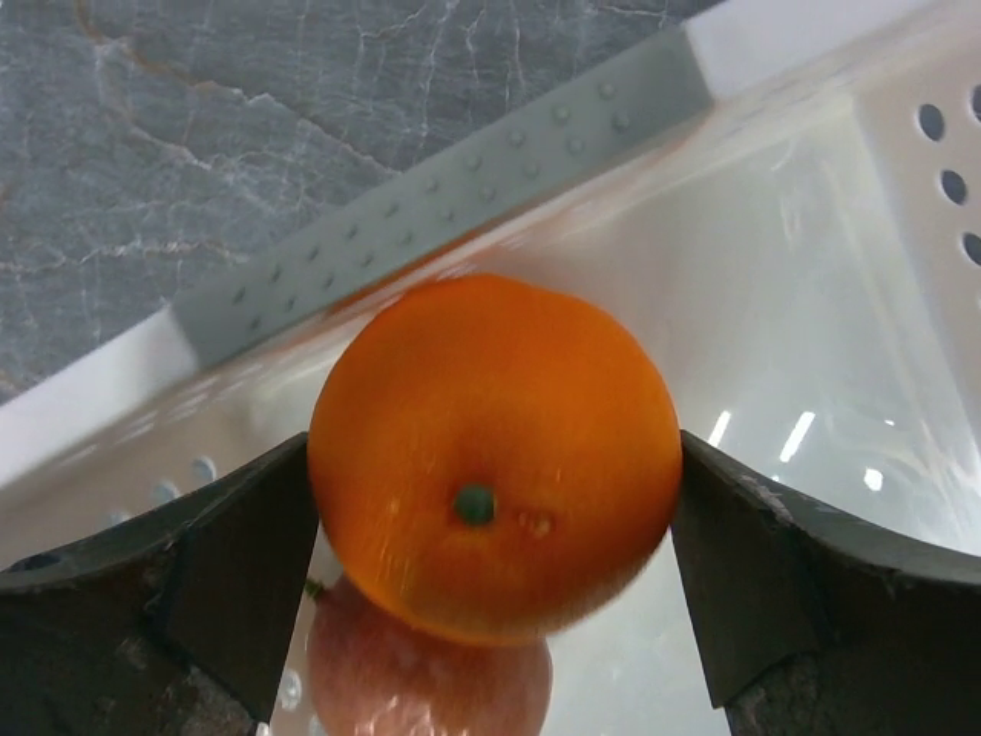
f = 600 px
Prompt: Is the orange toy fruit near [495, 437] less than 0.1 m away from the gripper tips or not?
Response: yes

